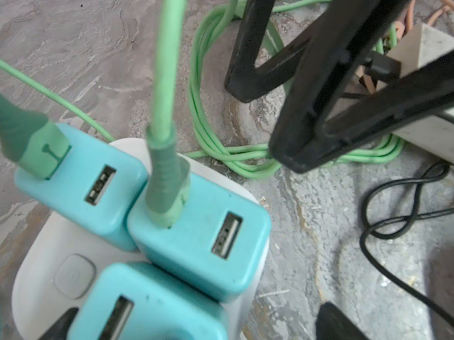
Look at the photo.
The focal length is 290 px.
is the teal charger at column 95, row 183 on the right of the claw? Yes or no?
=> No.
Is the green plug at column 35, row 146 outside the sphere of radius 9 centimeters centered on the gripper fingertips? Yes or no?
=> No.
